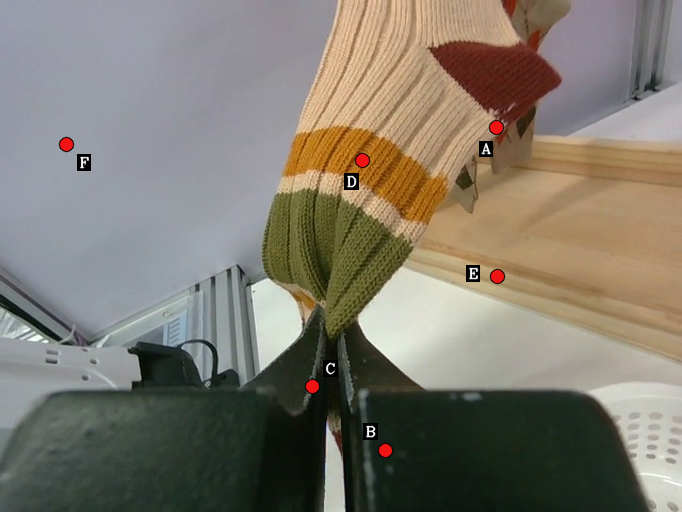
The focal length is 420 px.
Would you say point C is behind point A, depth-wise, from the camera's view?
No

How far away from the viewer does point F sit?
51.8 centimetres

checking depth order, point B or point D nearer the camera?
Point B

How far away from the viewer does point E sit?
43.2 centimetres

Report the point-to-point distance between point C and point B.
4.9 centimetres

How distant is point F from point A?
56.5 centimetres

